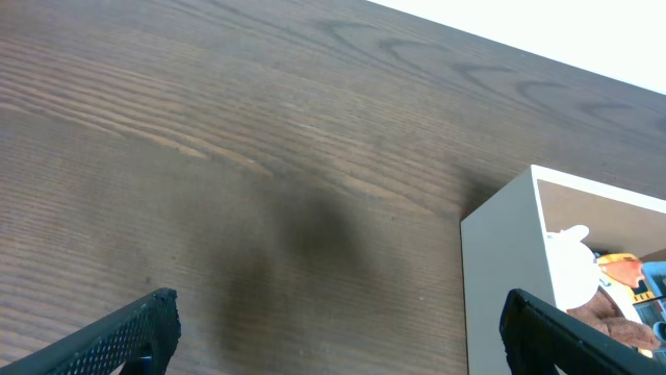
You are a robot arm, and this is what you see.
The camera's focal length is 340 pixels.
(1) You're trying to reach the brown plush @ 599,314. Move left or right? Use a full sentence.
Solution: In the photo, the brown plush @ 599,314 is found to the right of the gripper.
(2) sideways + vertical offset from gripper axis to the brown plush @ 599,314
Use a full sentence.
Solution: The alignment correction needed for the brown plush @ 599,314 in the gripper frame is 18.6 cm right and 11.0 cm down.
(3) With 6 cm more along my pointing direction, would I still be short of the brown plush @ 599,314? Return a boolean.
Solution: true
